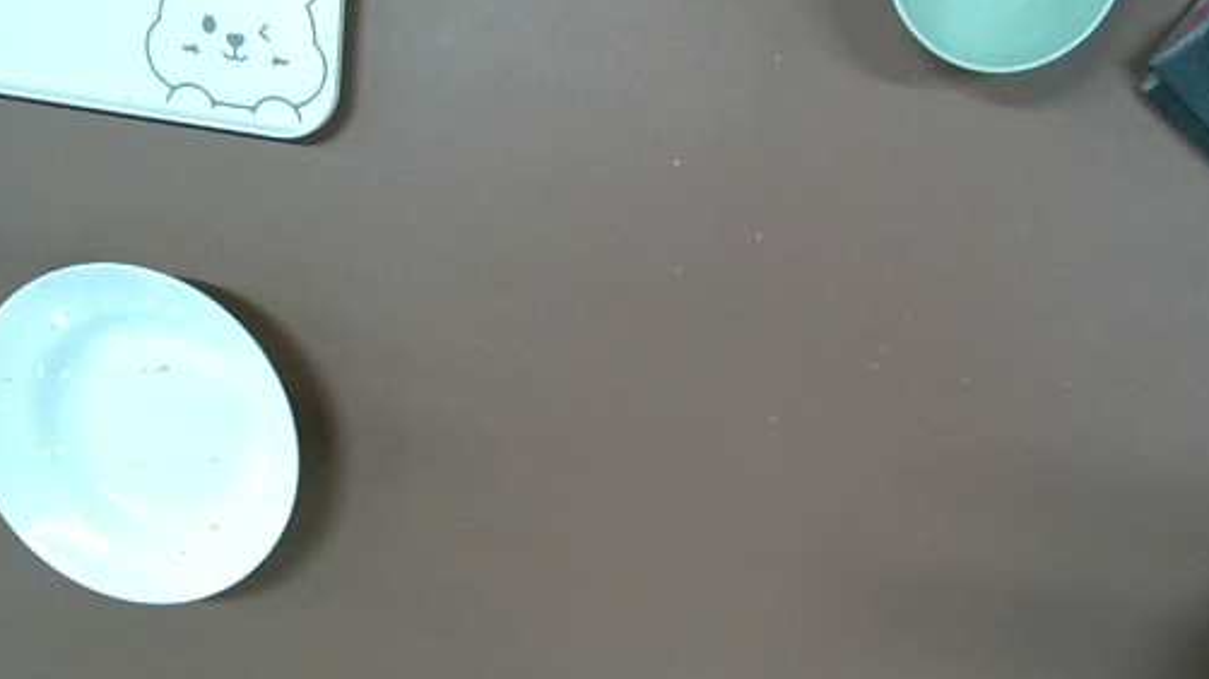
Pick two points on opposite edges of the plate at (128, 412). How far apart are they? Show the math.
True size: about 22.5 cm
Edges: (51, 272), (212, 592)
Size in the image = sqrt((212 - 51)^2 + (592 - 272)^2) = 358 px
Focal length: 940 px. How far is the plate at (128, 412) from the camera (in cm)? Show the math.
Depth = focal length * true size / size in the image = 940 * 22.5 / 358 = 59.1 cm
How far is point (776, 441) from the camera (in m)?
0.58
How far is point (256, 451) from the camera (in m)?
0.60
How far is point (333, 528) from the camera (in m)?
0.62
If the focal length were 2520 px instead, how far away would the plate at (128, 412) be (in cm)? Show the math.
Depth = focal length * true size / size in the image = 2520 * 22.5 / 358 = 158.4 cm
